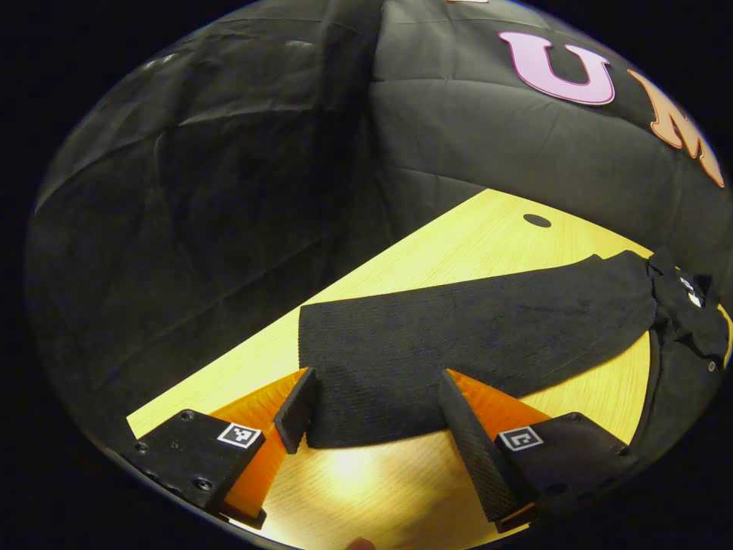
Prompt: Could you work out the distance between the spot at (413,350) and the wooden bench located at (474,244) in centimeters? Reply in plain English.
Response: Estimated: 17.4 centimetres.

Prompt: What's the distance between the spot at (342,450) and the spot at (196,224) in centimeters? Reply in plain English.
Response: Best guess: 38.6 centimetres.

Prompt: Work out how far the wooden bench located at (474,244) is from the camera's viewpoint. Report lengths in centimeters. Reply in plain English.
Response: The wooden bench located at (474,244) sits about 26.1 centimetres away.

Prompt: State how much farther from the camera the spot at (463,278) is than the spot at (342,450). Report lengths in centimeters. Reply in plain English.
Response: Depth difference is 11.5 centimetres.

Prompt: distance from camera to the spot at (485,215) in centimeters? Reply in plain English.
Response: Its depth is about 33.2 centimetres.

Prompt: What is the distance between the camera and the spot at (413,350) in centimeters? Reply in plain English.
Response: The camera is 15.2 centimetres from the spot at (413,350).

